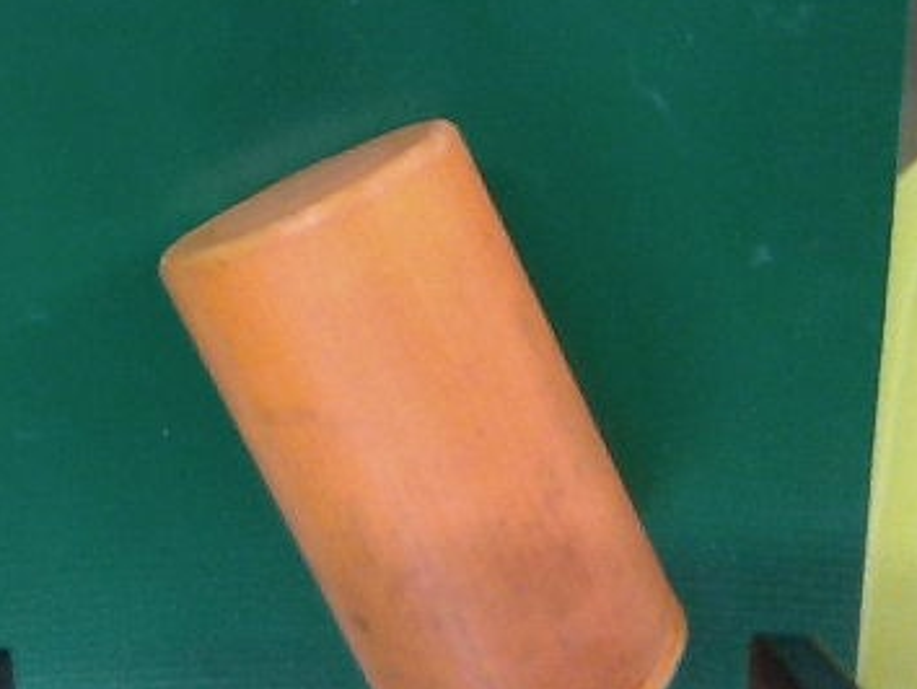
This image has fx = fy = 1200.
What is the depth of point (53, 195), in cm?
18.3
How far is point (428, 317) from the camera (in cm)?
15.0
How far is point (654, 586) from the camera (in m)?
0.166
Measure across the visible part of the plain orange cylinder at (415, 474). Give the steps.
Physical size ~ 4.3 cm
Endpoints: (295, 532), (580, 396)
Apparent size = sqrt((580 - 295)**2 + (532 - 396)**2) = 316 px
